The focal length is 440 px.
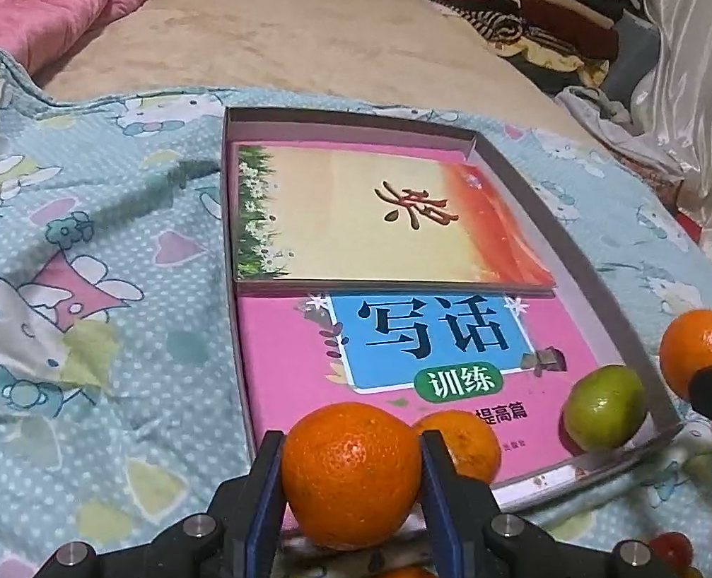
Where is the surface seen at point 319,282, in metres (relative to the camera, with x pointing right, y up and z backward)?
(-0.019, 0.003, -0.226)

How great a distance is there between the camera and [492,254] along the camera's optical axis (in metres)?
0.276

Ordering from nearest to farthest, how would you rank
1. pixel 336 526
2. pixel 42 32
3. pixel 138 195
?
1. pixel 336 526
2. pixel 138 195
3. pixel 42 32

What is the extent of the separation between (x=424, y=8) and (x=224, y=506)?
4.479ft

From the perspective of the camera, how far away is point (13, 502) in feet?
0.339

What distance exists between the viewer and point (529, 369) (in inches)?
8.96

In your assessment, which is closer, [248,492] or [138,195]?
[248,492]

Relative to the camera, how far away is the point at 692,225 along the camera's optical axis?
1.181 m

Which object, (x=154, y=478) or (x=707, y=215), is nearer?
(x=154, y=478)

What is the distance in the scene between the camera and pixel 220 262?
232mm

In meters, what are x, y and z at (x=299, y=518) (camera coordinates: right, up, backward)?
(-0.014, -0.057, -0.097)

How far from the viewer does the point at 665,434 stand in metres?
0.181

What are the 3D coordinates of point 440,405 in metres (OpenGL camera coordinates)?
(0.040, -0.056, -0.199)

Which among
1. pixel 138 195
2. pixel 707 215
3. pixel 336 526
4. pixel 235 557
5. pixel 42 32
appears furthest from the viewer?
pixel 707 215

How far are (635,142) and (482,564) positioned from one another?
1.498 m

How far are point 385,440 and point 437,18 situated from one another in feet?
3.983

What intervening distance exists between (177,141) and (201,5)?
64.9cm

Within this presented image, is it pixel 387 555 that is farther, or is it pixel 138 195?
pixel 138 195

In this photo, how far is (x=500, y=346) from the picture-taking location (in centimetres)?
23.4

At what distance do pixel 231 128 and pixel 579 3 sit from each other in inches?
68.60

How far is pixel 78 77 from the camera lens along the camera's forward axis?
1.270ft

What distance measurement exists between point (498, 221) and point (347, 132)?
0.455 feet

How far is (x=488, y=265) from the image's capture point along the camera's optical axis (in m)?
0.267
